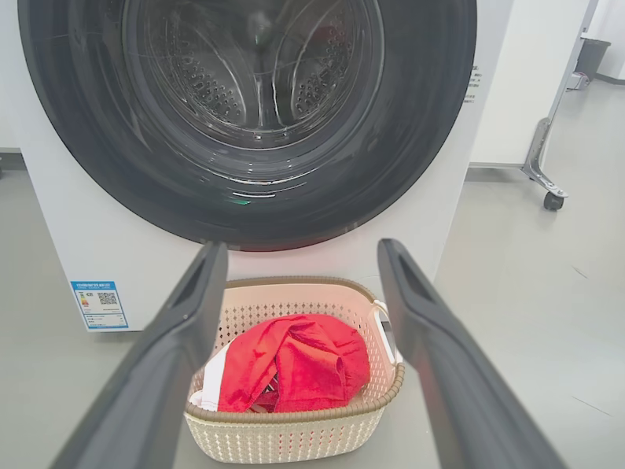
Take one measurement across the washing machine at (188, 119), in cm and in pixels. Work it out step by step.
Physical size ≈ 60.9 cm
Opposite edges: (11, 119), (479, 119)
Apparent size = 479 - 11 = 468 px
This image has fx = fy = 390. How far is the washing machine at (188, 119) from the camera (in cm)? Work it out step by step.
Distance from the camera = focal length · physical size / apparent size = 390 · 60.9 / 468 = 50.8 cm
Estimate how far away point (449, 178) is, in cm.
55.3
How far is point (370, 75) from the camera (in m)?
0.477
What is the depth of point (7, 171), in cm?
104.5
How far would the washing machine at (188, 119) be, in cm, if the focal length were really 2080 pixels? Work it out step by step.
Distance from the camera = focal length · physical size / apparent size = 2080 · 60.9 / 468 = 270.7 cm
